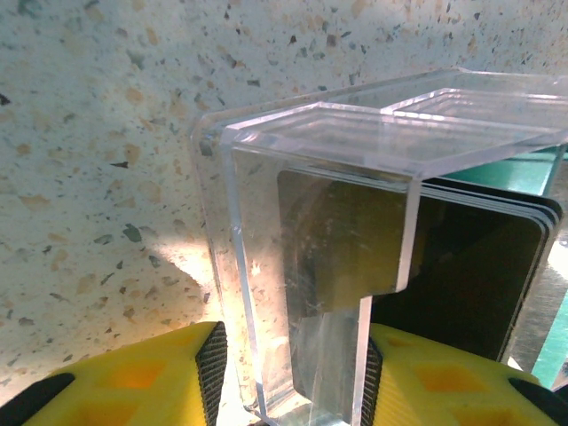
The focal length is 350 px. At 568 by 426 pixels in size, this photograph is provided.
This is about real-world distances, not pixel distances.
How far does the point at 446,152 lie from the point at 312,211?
0.082 feet

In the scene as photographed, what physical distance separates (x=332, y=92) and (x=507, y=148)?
0.047 m

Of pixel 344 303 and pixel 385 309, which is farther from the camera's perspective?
pixel 385 309

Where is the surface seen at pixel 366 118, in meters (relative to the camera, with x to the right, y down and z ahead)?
(0.019, -0.022, 0.080)

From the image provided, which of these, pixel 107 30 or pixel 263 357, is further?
pixel 263 357

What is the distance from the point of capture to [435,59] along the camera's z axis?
110mm

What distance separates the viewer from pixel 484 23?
0.383 feet

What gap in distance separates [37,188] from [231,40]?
0.159ft

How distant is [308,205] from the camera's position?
0.064m

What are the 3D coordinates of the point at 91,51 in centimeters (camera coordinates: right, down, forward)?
(-3.4, -2.9, 6.1)

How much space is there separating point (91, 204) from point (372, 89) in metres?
0.079

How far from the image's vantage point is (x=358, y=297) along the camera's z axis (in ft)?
0.215

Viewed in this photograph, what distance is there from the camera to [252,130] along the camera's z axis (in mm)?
76

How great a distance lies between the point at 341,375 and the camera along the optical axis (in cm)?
7.9

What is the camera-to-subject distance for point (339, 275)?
0.216 feet

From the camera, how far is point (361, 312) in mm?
67

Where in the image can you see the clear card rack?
(302, 266)

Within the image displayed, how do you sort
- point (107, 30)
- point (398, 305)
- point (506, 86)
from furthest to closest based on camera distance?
1. point (506, 86)
2. point (398, 305)
3. point (107, 30)
